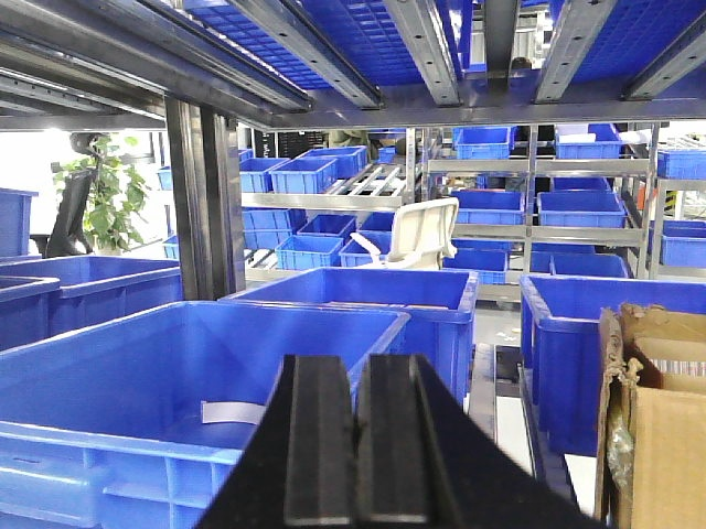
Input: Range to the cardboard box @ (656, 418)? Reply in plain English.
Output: The distance between the camera and the cardboard box @ (656, 418) comes out to 340 millimeters.
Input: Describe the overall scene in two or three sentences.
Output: The view shows an indoor storage or workshop area with many blue plastic bins, some large ones in front and smaller ones on metal racks behind. A dark gripper reaches in from the bottom, and a brown cardboard box stands at the right. Metal beams and a blue surface run overhead, and a green leafy plant is visible at the left.
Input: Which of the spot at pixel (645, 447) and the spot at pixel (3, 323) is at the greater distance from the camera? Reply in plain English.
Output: Given the spot at pixel (645, 447) and the spot at pixel (3, 323), the farther one from the lens is the spot at pixel (3, 323).
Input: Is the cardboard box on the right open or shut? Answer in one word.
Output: Open
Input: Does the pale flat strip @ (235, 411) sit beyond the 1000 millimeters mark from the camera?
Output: no
